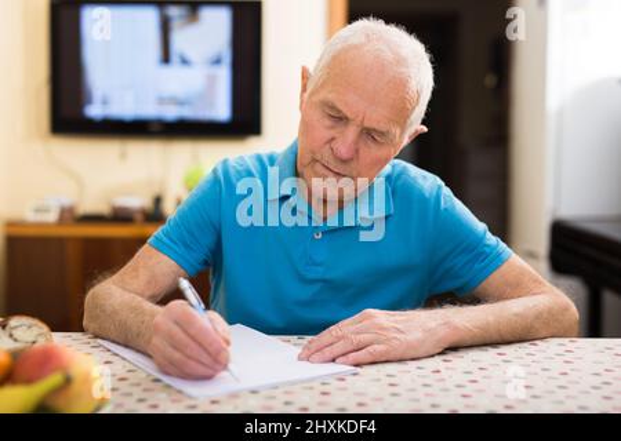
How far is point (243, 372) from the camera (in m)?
0.876
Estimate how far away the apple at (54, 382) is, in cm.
69.2
